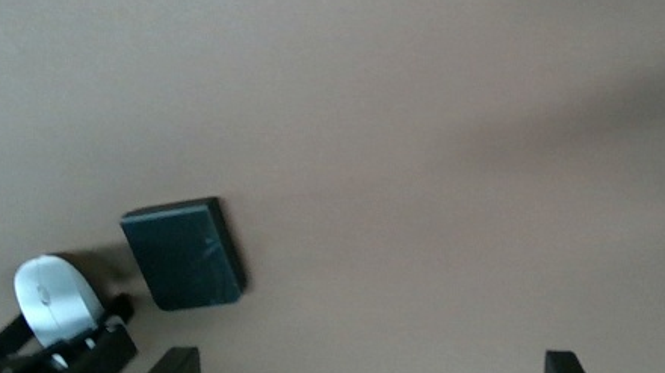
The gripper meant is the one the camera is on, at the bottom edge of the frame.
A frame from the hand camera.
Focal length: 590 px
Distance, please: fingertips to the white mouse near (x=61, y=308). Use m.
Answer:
approx 0.367 m
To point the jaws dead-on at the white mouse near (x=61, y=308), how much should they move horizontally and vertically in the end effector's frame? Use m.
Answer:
left 0.248 m, down 0.085 m
